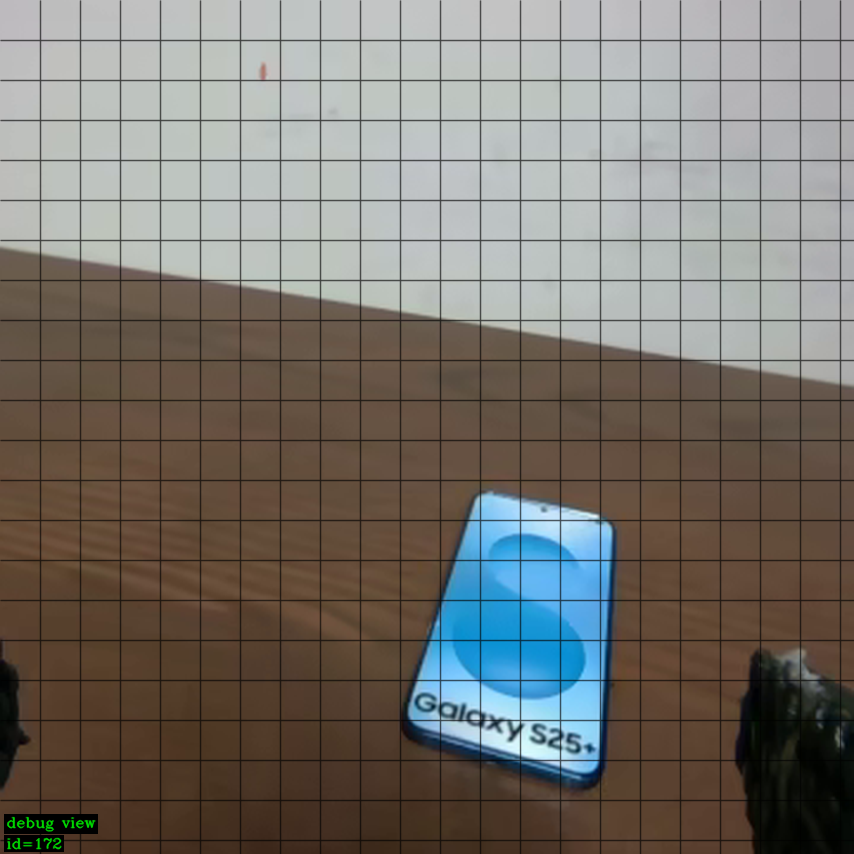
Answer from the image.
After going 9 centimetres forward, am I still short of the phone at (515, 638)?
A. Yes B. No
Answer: A.
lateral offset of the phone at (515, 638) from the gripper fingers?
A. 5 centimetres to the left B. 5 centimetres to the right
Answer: B.
